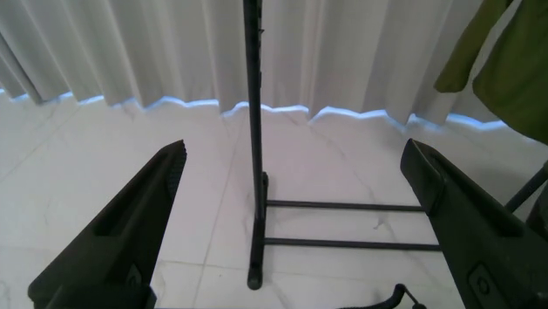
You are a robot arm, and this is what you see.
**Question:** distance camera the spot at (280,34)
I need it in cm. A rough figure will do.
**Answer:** 117 centimetres

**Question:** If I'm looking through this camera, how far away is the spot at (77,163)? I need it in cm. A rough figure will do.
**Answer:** 110 centimetres

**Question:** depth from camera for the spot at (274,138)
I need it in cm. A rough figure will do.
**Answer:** 125 centimetres

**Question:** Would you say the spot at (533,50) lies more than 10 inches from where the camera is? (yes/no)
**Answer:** yes

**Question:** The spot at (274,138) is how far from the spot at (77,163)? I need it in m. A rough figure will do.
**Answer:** 0.80 metres

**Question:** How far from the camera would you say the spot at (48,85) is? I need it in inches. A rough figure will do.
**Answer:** 53 inches

